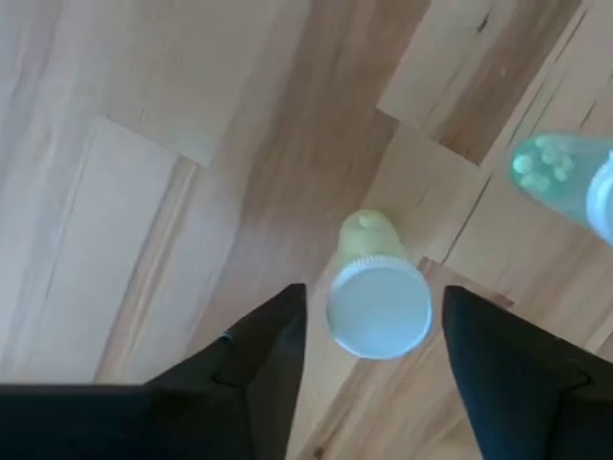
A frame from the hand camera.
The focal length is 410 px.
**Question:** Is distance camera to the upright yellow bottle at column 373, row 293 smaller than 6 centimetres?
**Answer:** No.

